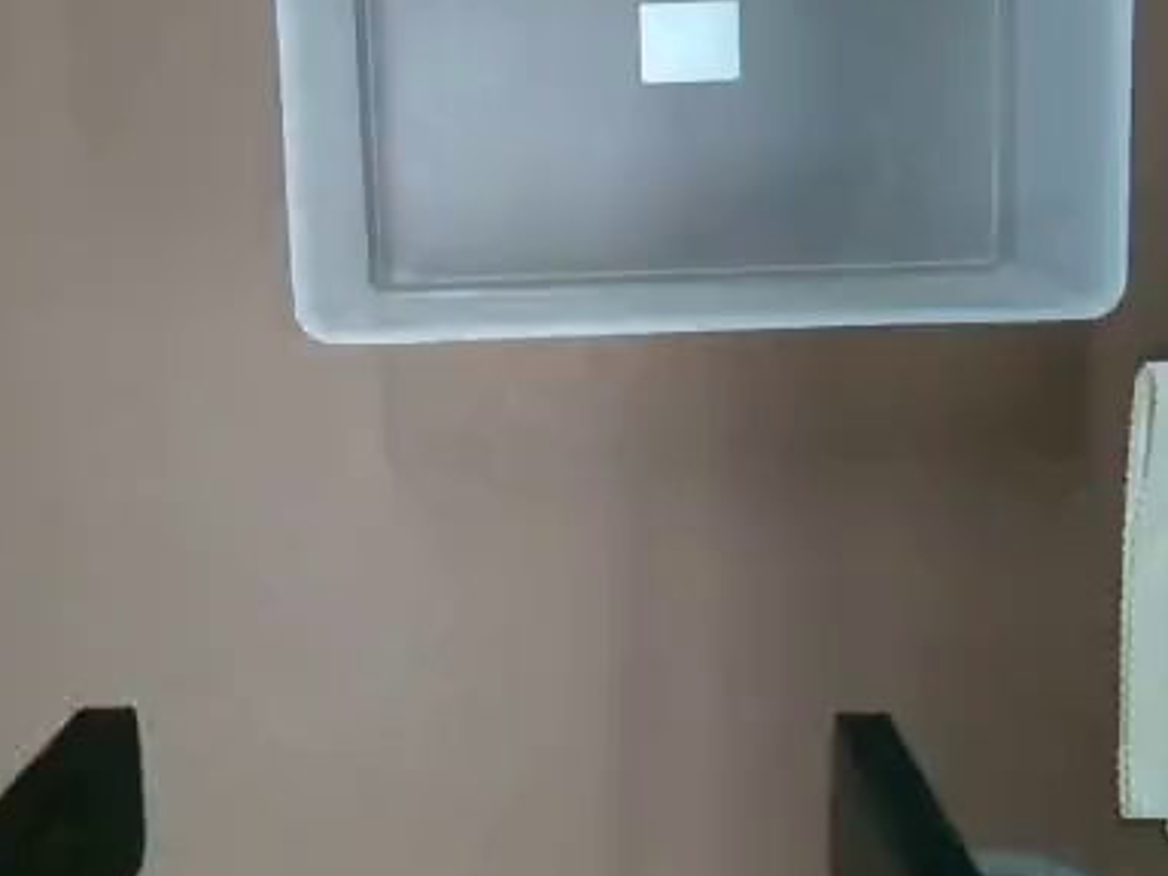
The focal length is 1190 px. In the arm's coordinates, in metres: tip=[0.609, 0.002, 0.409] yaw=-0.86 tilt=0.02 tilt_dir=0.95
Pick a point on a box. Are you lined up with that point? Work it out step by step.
Box: pixel (704, 1)
Spot straight below the gripper: (557, 362)
Gap right in the image ≈ 0.068 m
Gap up in the image ≈ 0.169 m
Image right, in the arm's axes = (cos(yaw), sin(yaw)) = (cos(-0.86), sin(-0.86)) = (0.652, -0.758)
Image up, in the arm's axes = (-sin(yaw), cos(yaw)) = (0.758, 0.652)
Move = gap right × image right + gap up × image up = 0.068 × (0.652, -0.758) + 0.169 × (0.758, 0.652) = (0.172, 0.059) m
Goal = tip + move = (0.609, 0.002) + (0.172, 0.059) = (0.781, 0.061) m
Distance to move = √(0.172² + 0.059²) = 0.182 m
Lined up (within 0.02 m)? 0.182 ≥ 0.02, so no
